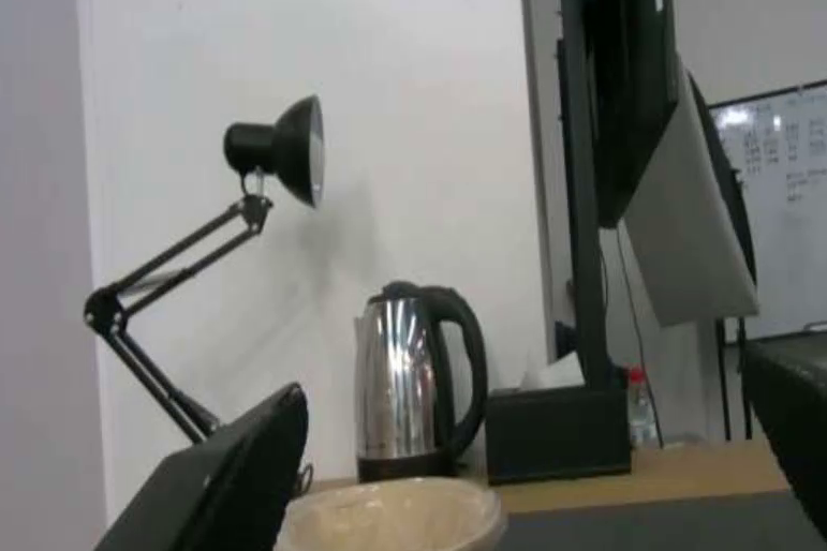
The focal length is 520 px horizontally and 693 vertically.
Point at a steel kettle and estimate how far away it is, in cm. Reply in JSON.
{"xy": [411, 433], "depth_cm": 75.2}
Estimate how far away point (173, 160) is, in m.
0.984
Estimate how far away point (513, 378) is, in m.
0.883
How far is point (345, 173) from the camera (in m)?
0.930
